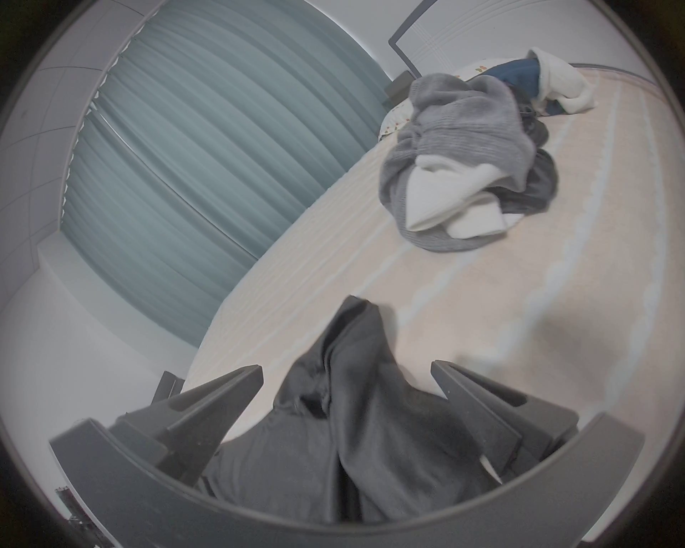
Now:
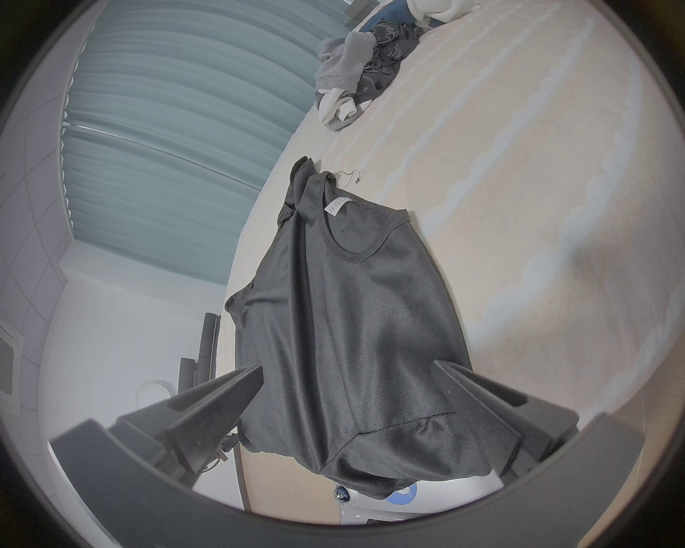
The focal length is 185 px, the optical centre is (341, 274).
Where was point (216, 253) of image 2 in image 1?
[192, 311]
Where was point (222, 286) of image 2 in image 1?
[191, 347]
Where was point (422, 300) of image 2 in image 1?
out of view
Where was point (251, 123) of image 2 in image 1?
[264, 184]
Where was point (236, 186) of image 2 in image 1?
[232, 247]
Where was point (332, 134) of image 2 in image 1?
[412, 251]
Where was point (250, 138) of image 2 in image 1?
[260, 200]
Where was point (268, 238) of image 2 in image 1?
hidden
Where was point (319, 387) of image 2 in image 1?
out of view
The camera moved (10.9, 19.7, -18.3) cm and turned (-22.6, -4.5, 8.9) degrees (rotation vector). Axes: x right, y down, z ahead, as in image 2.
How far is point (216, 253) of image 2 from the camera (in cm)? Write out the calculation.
Match in image 1: (192, 311)
Lens distortion: too large to triangulate
Estimated depth ~ 201.7 cm
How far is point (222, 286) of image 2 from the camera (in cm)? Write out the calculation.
Match in image 1: (191, 347)
Lens distortion: too large to triangulate
Estimated depth ~ 246.7 cm
